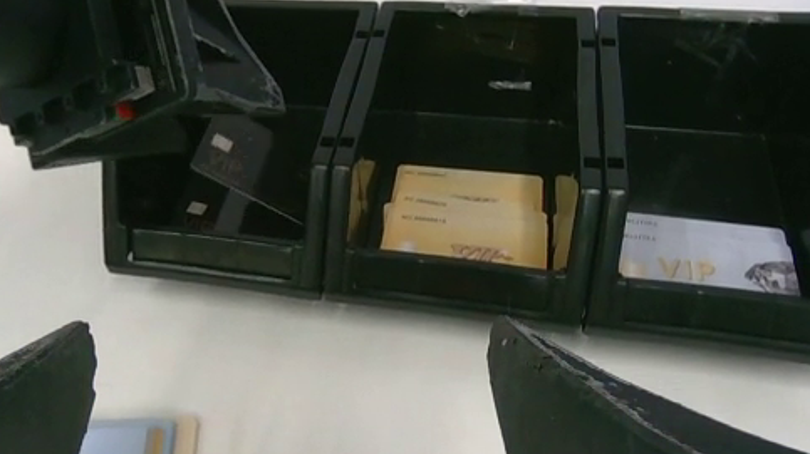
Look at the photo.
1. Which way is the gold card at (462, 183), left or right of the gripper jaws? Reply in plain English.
Should be right.
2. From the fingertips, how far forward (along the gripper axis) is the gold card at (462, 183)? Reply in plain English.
Approximately 199 millimeters.
